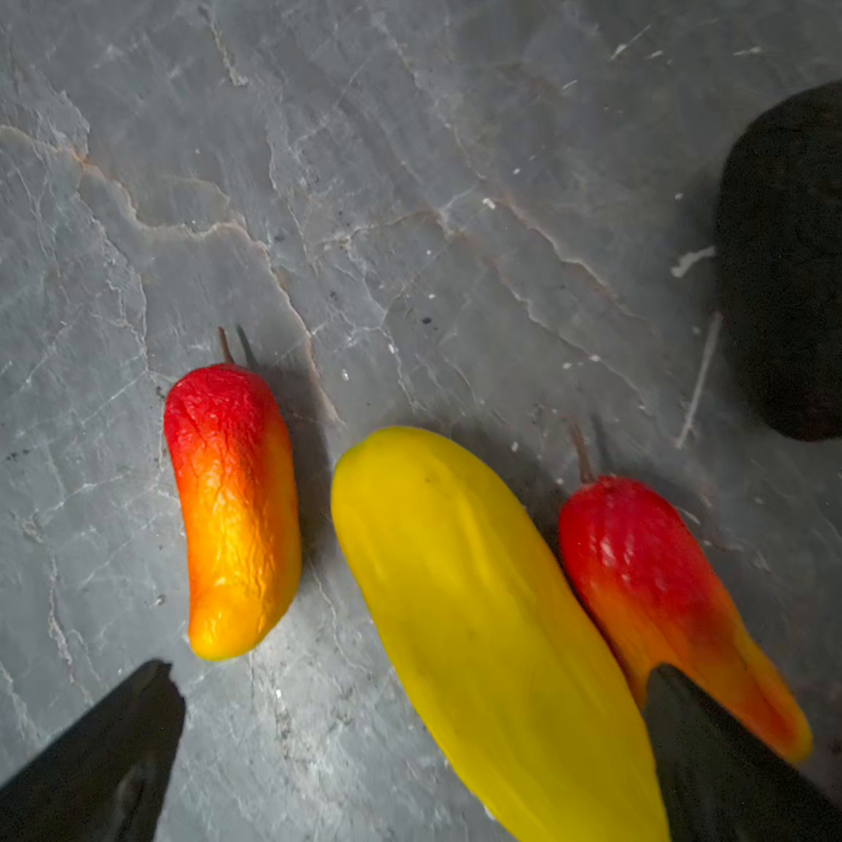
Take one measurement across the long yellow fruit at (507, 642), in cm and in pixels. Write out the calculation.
Real size ~ 5.2 cm
Edges: (412, 700), (577, 601)
Size in the image = sqrt((577 - 412)**2 + (700 - 601)**2) = 192 px
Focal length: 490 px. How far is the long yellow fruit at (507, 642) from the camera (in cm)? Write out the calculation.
Distance from the camera = focal length * real size / size in the image = 490 * 5.2 / 192 = 13.3 cm
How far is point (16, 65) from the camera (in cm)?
18.9
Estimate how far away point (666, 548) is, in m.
0.135
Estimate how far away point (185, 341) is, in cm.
17.9
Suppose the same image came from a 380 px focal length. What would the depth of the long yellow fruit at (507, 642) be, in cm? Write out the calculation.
Distance from the camera = focal length * real size / size in the image = 380 * 5.2 / 192 = 10.3 cm
